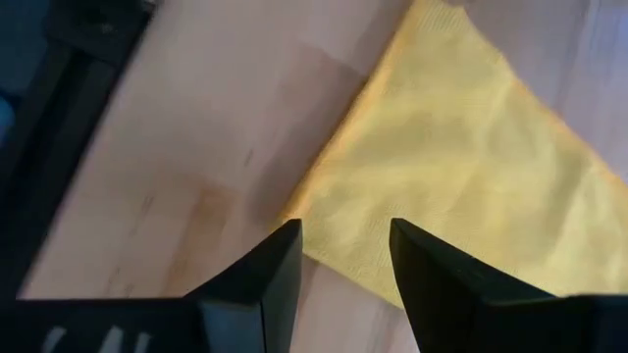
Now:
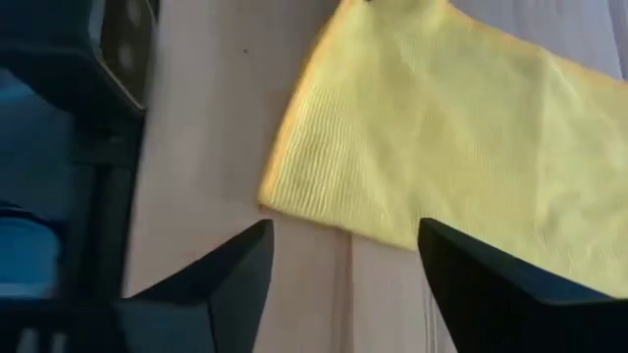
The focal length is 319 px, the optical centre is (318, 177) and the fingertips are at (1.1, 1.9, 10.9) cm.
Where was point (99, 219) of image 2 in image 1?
[63, 110]
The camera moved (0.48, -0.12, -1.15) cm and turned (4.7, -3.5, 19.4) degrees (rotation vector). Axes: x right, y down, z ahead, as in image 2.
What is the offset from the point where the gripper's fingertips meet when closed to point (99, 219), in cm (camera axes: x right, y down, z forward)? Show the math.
In image 1: (63, 110)
Lens distortion: small
With the camera's turn undone = (63, 110) rotated by (-4.7, 3.5, -19.4) degrees = (91, 219)
Shift in x = 91 - 99 = -8 px, too small to triangulate
Estimated depth ≈ 12.4 cm
Right of the camera = (x - centre x) · depth / focal length = (99 - 318) · 12.4 / 319 = -8.5 cm
Down from the camera = (y - centre y) · depth / focal length = (219 - 177) · 12.4 / 319 = 1.6 cm
From the fingertips = (right, down, depth) - fingertips = (-8.5, 1.6, 12.4) - (1.1, 1.9, 10.9) = (-9.6, -0.3, 1.5) cm
Between the fingers? no
